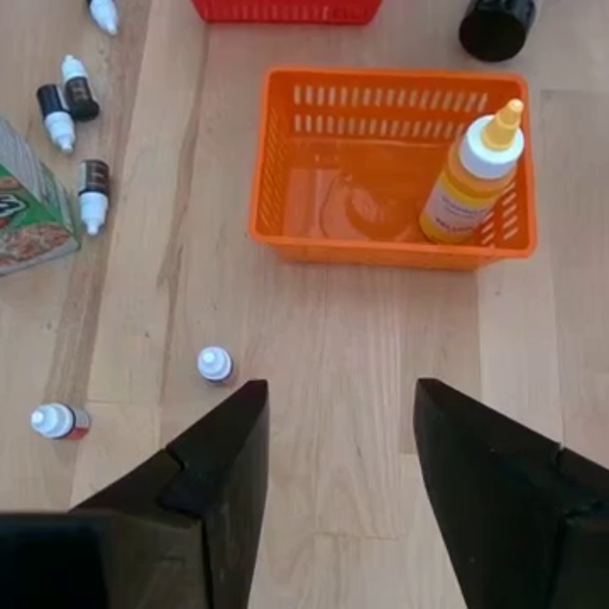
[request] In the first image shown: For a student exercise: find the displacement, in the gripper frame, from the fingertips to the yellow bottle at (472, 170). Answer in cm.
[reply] right by 7.9, up by 2.6 and forward by 17.6
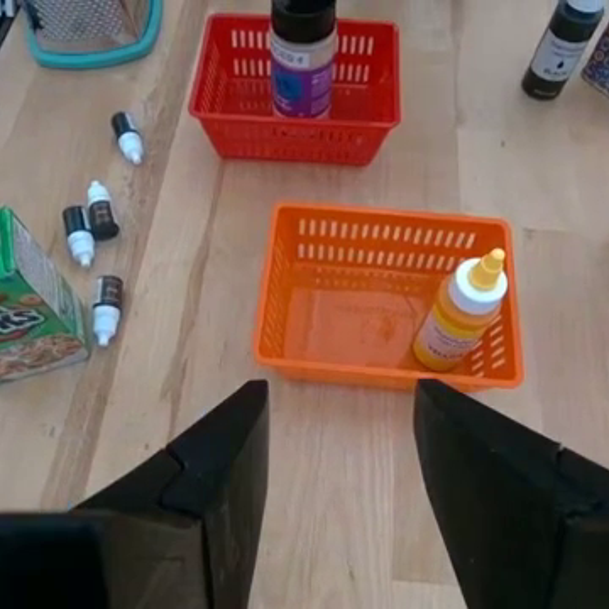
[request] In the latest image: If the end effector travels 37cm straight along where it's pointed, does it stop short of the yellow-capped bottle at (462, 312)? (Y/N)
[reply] N
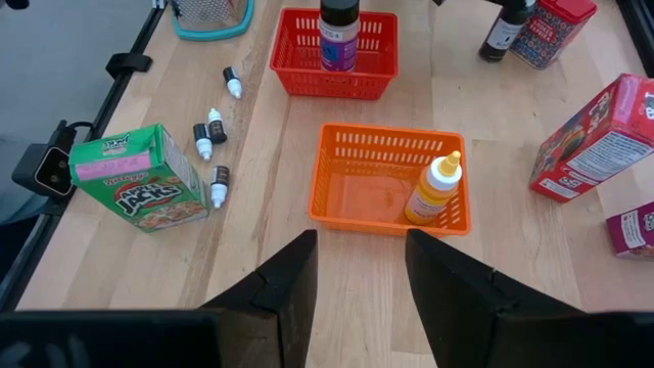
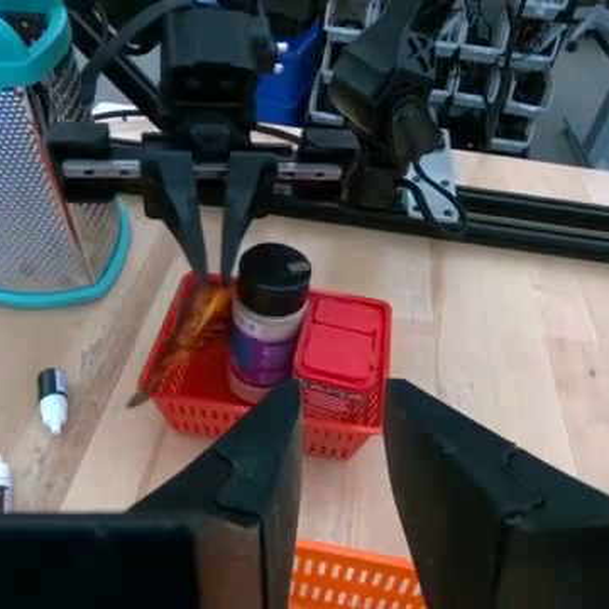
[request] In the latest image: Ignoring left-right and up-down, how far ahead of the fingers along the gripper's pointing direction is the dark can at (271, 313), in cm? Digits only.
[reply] 20.1
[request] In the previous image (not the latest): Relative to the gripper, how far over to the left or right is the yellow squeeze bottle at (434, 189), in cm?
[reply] right by 8.3
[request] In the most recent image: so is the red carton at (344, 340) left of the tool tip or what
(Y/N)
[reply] N
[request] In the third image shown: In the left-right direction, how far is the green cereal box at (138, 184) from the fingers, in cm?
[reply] left by 17.4
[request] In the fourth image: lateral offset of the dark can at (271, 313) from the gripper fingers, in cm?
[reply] left by 2.0
